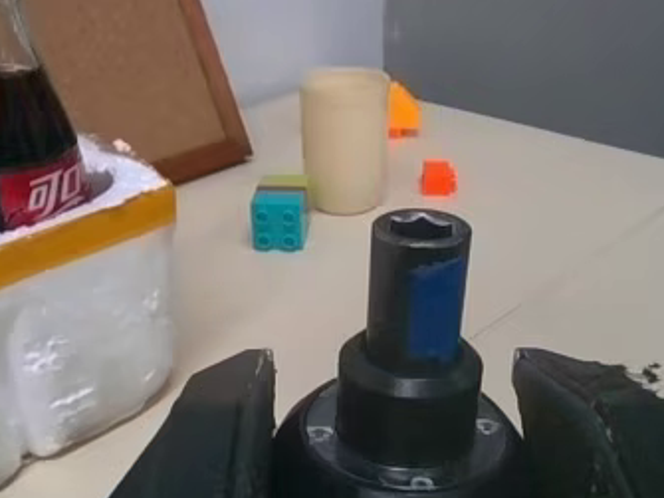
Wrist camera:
How far is the screwdriver at (399, 481) from where the picture was taken?
Answer: 3.3in
Compared with the spot at (137, 270), is the spot at (433, 419) farther from the camera? Write 1 for yes and 0 for no.
Answer: 0
depth from camera for the spot at (389, 417)
Answer: 3.3in
Not the pixel distance, the real one: how far is the spot at (653, 419) from the screwdriver at (399, 481)?
Answer: 1.0in
